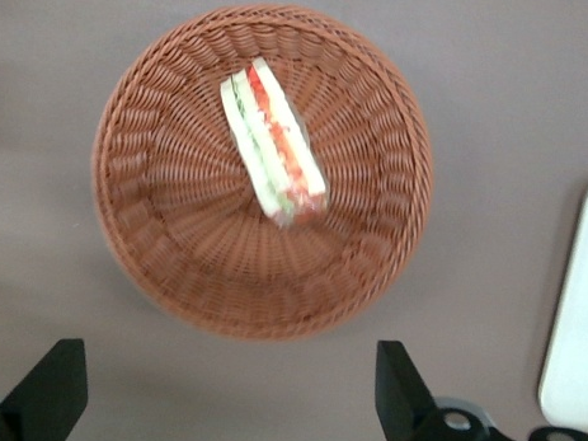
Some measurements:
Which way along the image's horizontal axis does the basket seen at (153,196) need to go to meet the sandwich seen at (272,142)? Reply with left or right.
right
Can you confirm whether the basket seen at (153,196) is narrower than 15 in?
yes
